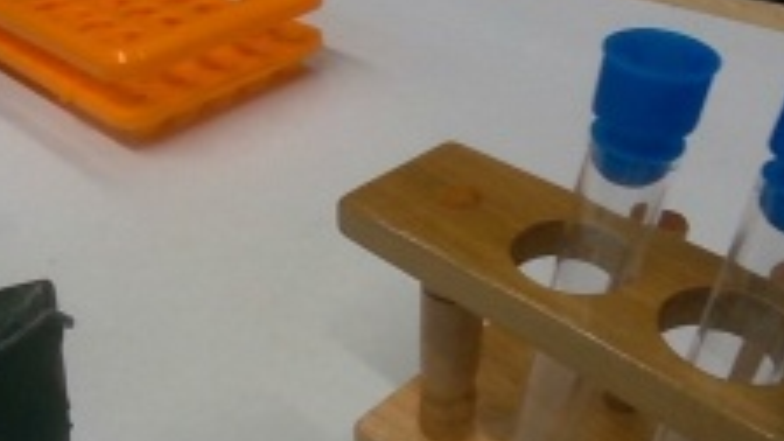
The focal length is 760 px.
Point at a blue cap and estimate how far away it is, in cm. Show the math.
Pixel: (659, 68)
Edge pixels: (638, 183), (665, 31)
Apparent size = √((665 − 638)² + (183 − 31)²) = 154 px
Actual size ≈ 2.2 cm
Distance from the camera = focal length × actual size / apparent size = 760 × 2.2 / 154 = 10.9 cm
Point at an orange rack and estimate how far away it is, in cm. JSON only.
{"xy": [138, 19], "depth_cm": 35.1}
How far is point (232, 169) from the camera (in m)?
0.333
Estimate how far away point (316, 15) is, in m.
0.470
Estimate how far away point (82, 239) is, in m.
0.298
